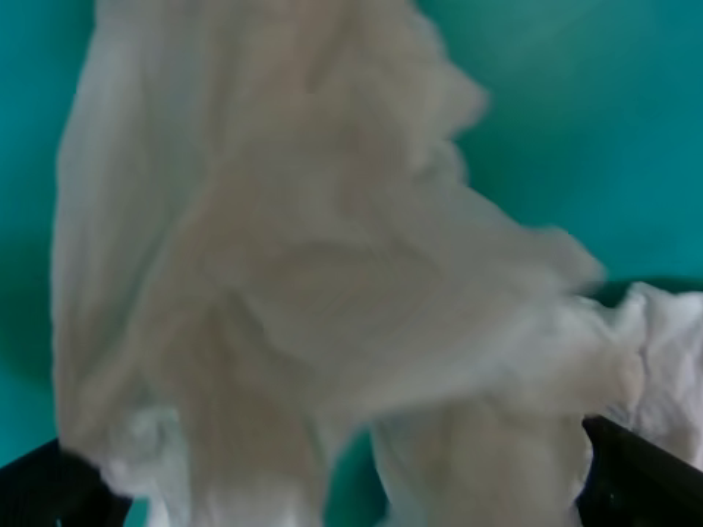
(1) Estimate the camera's range to the spot at pixel (577, 78). (Unit: centimeters)
Solution: 7.0
(2) Let me know the depth of the spot at pixel (689, 229). (Unit: centimeters)
Solution: 7.8
(3) Depth to the spot at pixel (639, 161), please. (Unit: centimeters)
Solution: 7.4
(4) The spot at pixel (492, 136) is how far from the spot at pixel (639, 161), in centimeters?
Solution: 2.4
